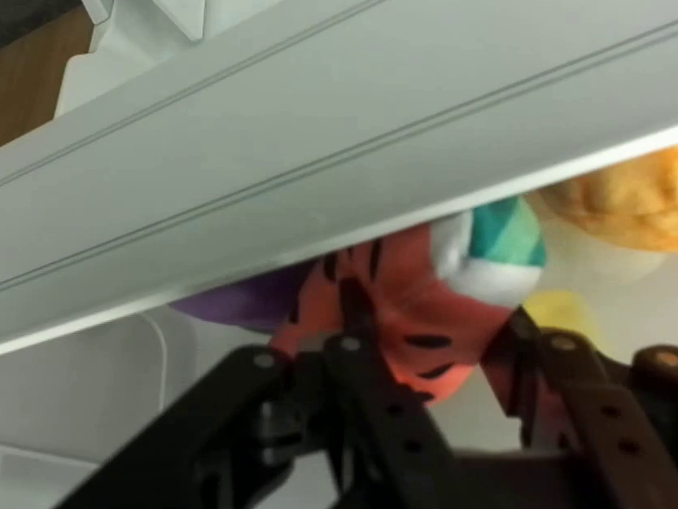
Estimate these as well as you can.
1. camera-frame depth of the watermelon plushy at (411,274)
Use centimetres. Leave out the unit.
13.7
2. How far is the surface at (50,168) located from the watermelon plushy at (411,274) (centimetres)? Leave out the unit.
14.5
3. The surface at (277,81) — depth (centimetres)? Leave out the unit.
17.3
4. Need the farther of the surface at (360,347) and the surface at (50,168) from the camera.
surface at (50,168)
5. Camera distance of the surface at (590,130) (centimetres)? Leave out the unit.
12.2
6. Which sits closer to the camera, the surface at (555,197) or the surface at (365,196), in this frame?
surface at (365,196)
